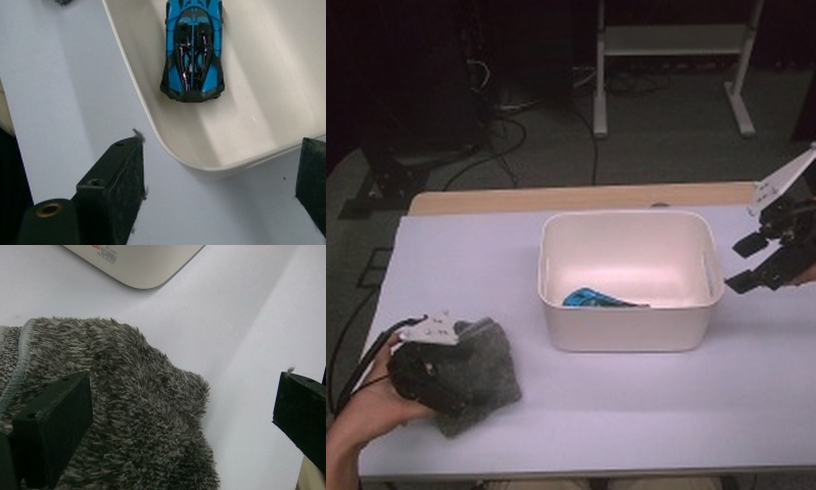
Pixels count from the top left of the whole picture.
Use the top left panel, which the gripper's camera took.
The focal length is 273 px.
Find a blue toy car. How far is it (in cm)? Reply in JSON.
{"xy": [194, 44], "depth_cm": 29.2}
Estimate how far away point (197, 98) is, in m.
0.278
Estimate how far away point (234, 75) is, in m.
0.326
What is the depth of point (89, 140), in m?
0.311
